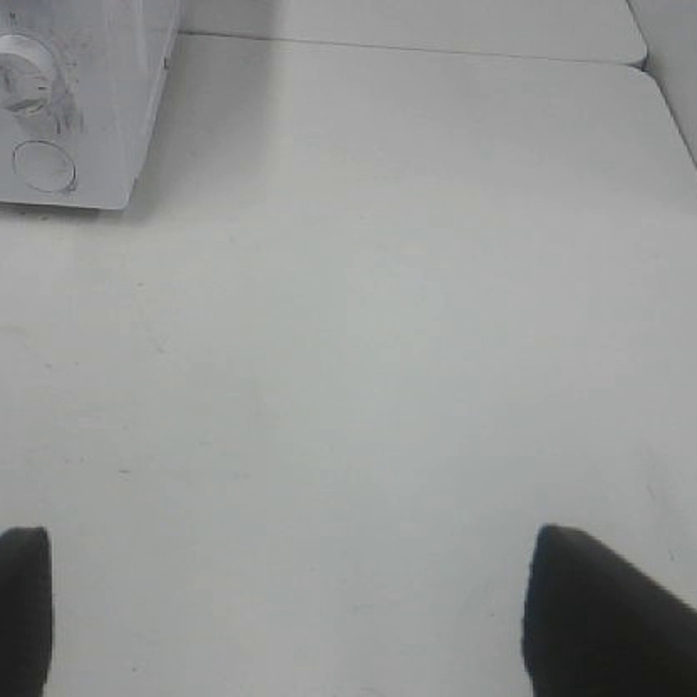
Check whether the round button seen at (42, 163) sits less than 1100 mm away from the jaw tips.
yes

